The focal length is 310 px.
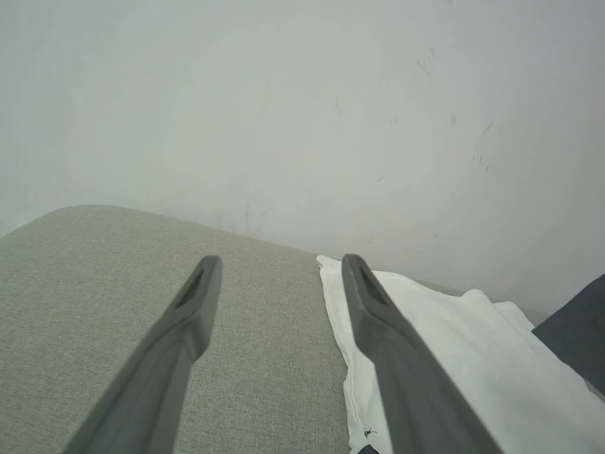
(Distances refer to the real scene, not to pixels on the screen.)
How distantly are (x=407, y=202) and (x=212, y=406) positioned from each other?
1.641 ft

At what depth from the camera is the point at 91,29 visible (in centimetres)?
48.7

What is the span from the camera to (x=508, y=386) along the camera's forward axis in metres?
0.329

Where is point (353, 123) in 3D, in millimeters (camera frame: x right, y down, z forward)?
(89, -183, 545)

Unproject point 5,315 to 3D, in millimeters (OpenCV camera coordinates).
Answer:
(-267, 80, 264)

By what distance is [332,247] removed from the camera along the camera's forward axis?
2.212 ft

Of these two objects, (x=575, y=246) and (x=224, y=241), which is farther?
(x=575, y=246)

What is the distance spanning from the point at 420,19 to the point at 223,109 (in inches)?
13.76

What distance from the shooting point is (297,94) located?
52.5 cm

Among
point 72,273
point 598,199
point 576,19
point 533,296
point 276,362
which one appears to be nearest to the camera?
point 276,362

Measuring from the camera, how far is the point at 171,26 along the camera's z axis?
1.576ft

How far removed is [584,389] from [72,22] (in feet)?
2.936

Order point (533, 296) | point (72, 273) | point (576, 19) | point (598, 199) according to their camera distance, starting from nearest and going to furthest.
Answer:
point (72, 273) < point (576, 19) < point (598, 199) < point (533, 296)

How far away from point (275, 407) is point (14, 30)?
728 millimetres

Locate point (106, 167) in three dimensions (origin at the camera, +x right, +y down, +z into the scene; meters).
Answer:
(-0.404, -0.123, 0.620)

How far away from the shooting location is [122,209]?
515 mm

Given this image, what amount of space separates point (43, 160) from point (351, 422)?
2.463ft

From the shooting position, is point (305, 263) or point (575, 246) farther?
point (575, 246)

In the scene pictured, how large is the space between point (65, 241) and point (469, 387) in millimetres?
495

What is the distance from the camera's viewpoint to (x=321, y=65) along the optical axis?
1.639ft

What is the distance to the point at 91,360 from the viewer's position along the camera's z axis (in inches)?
9.82

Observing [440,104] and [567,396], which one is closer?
[567,396]

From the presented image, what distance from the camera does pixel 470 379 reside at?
1.070 feet
